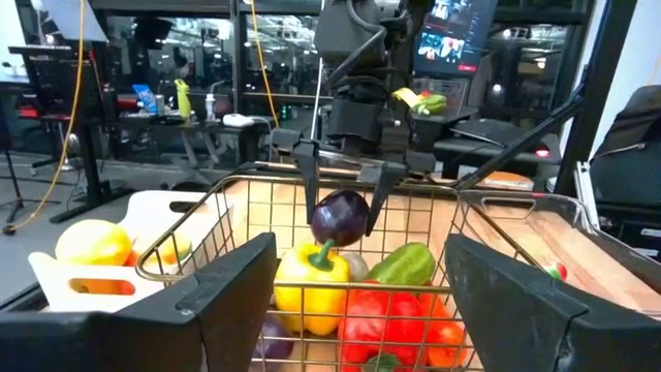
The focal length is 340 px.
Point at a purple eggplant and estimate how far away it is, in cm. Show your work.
Pixel: (341, 215)
Endpoints: (334, 245), (345, 190)
Size in pixels = sqrt((345 - 334)^2 + (245 - 190)^2) = 56 px
True size ≈ 5.9 cm
Depth = focal length * true size / size in pixels = 340 * 5.9 / 56 = 35.8 cm
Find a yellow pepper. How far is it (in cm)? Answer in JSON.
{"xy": [311, 264], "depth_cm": 31.8}
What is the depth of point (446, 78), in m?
1.513
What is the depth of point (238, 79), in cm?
339.1
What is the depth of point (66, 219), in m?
2.612
